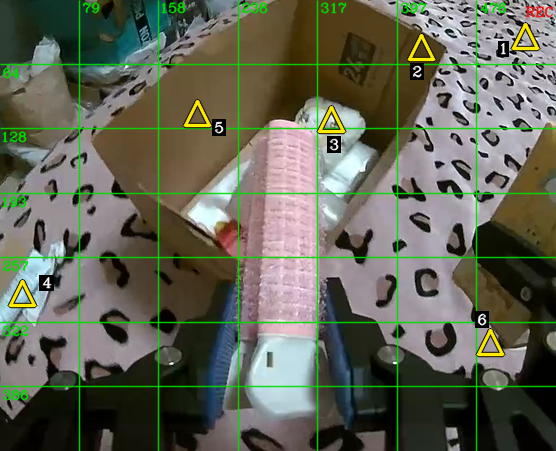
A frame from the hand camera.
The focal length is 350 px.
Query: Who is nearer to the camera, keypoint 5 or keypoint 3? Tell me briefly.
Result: keypoint 5
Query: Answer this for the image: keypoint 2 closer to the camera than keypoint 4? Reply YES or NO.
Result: YES
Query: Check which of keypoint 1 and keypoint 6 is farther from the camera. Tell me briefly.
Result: keypoint 1
